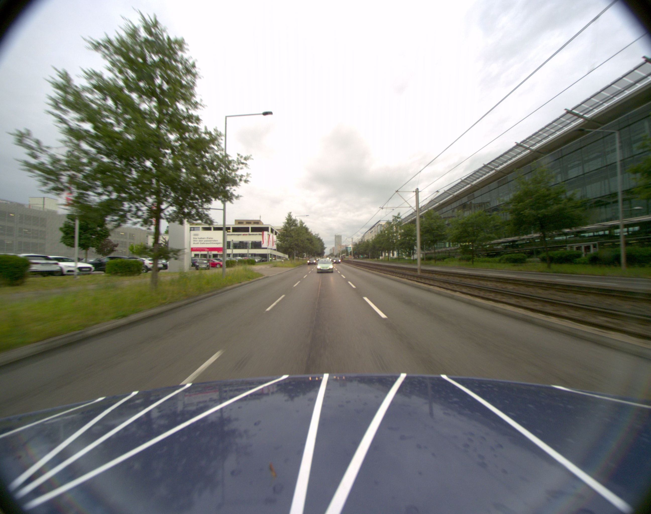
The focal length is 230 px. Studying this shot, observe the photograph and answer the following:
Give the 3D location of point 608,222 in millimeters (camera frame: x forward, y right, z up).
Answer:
(26917, 33135, 4364)

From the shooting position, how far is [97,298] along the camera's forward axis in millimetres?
6945

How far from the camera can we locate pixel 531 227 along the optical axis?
2376 cm

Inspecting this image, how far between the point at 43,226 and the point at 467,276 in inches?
3060

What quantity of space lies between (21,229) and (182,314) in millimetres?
67464

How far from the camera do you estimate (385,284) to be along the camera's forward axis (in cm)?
1304

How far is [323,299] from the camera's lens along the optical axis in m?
9.25

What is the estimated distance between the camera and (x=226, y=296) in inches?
417

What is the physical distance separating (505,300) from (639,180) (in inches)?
677

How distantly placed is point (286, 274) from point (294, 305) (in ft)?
54.2

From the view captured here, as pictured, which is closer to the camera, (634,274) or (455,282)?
(455,282)

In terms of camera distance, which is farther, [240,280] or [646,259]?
[646,259]

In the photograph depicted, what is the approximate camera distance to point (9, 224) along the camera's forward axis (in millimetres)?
43183

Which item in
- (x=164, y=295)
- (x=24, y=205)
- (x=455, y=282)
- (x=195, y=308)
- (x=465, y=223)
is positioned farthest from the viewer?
(x=24, y=205)

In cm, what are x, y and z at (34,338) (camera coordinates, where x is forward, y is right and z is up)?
(442, -565, -154)

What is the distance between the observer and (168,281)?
412 inches

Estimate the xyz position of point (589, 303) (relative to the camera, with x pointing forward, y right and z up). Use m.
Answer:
(7.26, 8.33, -1.39)

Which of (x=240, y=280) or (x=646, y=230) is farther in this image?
(x=646, y=230)

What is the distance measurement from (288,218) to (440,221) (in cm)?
3061

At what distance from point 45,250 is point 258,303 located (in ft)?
231

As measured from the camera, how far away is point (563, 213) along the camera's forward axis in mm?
21067

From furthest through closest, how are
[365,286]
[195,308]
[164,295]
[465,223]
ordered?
[465,223], [365,286], [164,295], [195,308]

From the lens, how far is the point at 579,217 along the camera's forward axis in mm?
19847
